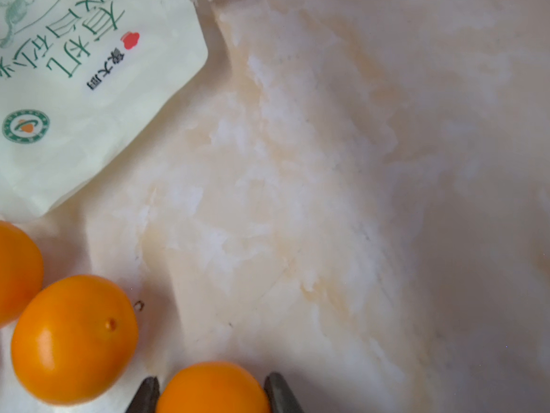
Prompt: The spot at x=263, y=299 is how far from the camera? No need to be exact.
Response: 11 cm

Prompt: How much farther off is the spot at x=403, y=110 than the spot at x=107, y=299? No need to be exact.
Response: 6 cm

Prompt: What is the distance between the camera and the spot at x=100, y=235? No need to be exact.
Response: 11 cm

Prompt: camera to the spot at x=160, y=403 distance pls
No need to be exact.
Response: 7 cm

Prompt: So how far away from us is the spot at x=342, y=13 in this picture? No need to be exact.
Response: 16 cm

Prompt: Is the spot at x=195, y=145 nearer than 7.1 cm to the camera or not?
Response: no

